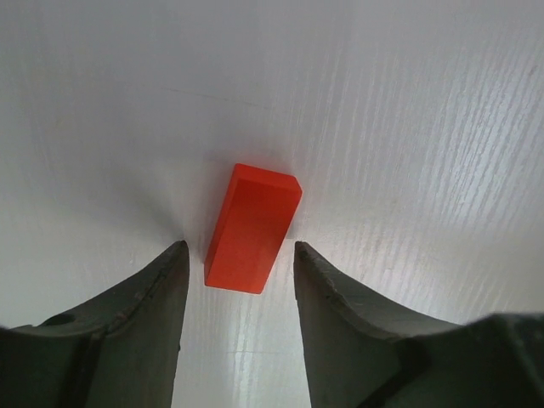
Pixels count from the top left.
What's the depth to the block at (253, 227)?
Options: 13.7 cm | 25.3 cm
13.7 cm
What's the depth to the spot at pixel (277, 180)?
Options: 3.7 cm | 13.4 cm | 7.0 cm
13.4 cm
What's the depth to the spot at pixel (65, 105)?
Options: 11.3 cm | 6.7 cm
11.3 cm
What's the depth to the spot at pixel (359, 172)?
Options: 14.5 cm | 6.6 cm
14.5 cm
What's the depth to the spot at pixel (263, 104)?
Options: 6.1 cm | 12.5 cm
12.5 cm
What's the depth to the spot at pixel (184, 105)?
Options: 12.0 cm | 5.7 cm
12.0 cm
